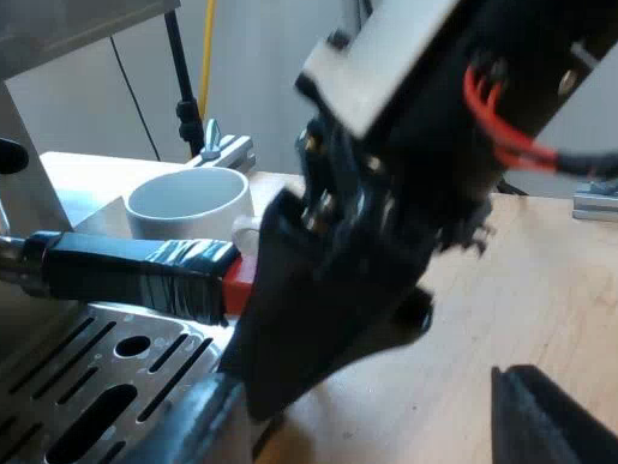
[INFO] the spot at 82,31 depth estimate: 27.8 cm
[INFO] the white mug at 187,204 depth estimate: 52.0 cm
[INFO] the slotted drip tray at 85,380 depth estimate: 37.9 cm
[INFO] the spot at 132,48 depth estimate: 142.5 cm
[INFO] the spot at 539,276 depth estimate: 51.8 cm
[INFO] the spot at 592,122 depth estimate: 119.4 cm
